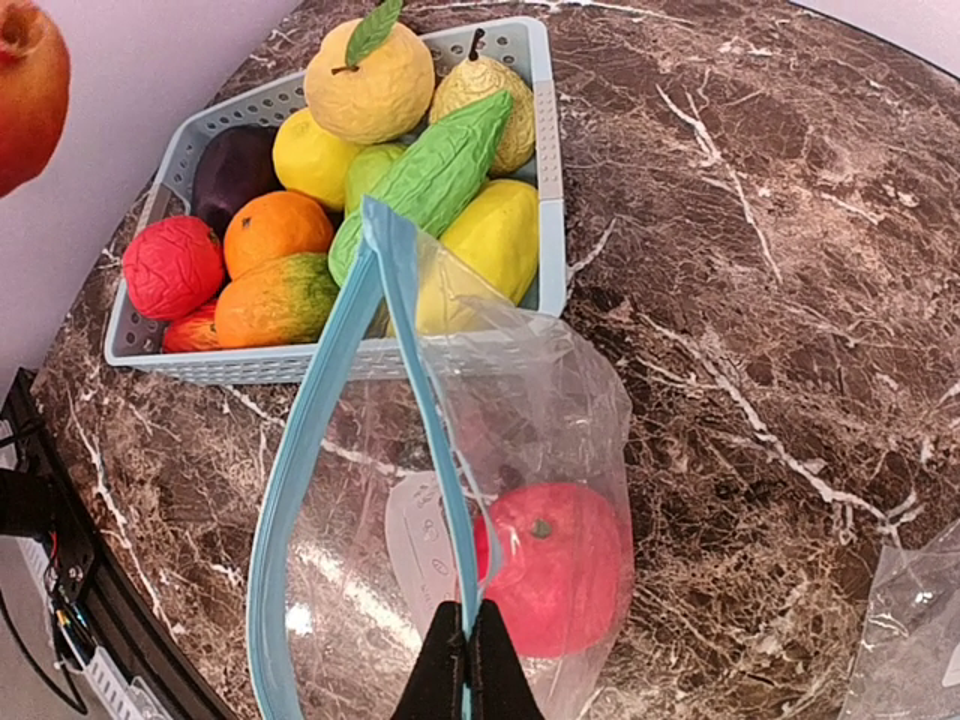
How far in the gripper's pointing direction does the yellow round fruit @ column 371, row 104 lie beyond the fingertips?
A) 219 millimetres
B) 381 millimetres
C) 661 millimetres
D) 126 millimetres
A) 219 millimetres
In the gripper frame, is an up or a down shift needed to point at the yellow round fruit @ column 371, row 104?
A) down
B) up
B) up
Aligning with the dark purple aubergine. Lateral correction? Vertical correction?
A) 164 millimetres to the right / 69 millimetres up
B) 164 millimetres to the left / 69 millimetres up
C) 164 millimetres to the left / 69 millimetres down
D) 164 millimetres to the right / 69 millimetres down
B) 164 millimetres to the left / 69 millimetres up
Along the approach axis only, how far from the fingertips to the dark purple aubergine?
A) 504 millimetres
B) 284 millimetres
B) 284 millimetres
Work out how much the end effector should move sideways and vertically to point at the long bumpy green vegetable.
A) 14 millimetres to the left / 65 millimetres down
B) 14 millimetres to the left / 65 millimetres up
B) 14 millimetres to the left / 65 millimetres up
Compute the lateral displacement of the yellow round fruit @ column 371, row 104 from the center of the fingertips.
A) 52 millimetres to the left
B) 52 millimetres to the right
A) 52 millimetres to the left
